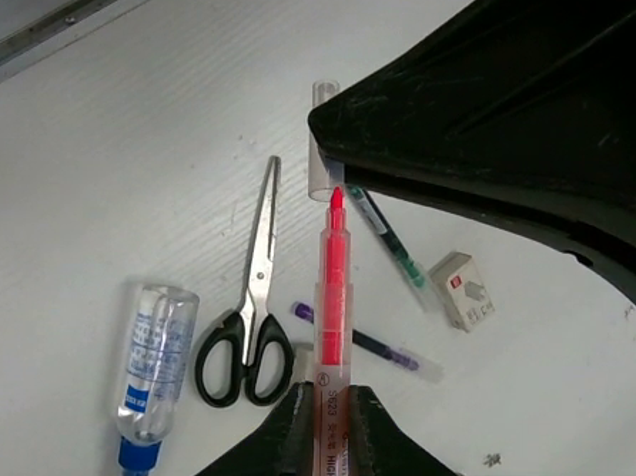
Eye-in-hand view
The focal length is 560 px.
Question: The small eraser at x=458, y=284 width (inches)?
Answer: It's about 1.4 inches across.

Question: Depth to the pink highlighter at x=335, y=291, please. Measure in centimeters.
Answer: About 14.2 centimeters.

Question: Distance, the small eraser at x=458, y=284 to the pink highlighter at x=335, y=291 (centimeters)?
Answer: Somewhere around 28.0 centimeters.

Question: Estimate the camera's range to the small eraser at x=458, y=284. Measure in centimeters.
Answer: I'd say 40.6 centimeters.

